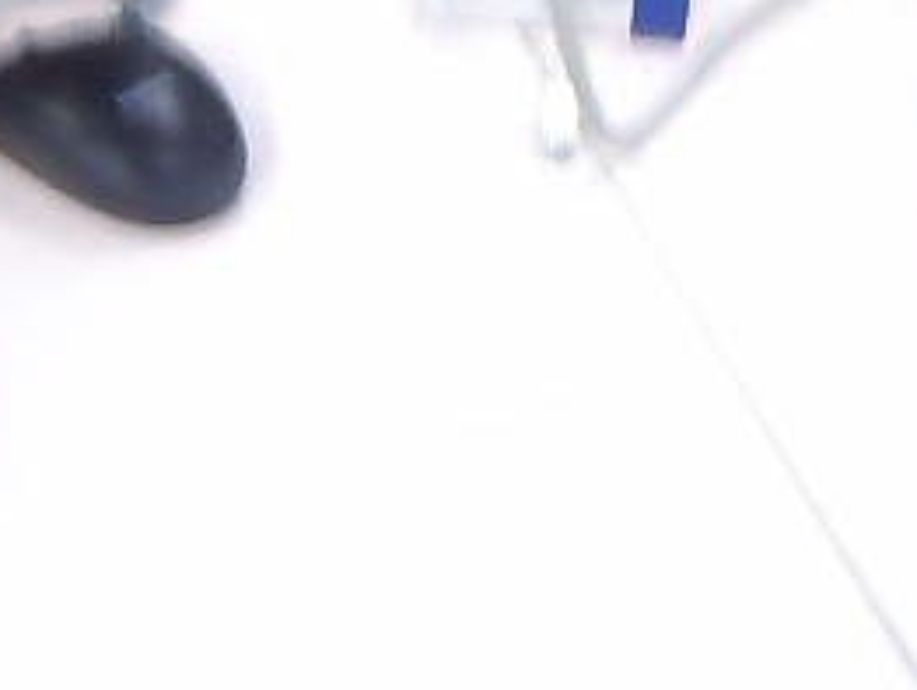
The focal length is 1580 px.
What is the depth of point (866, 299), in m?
0.469
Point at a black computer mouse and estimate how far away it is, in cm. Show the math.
Location: (113, 110)
Opposite edges: (25, 45), (225, 205)
Apparent span = sqrt((225 - 25)**2 + (205 - 45)**2) = 256 px
Real span ~ 8.3 cm
Depth = focal length * real span / apparent span = 1580 * 8.3 / 256 = 51.2 cm
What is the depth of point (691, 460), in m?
0.416
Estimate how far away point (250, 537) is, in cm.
39.2
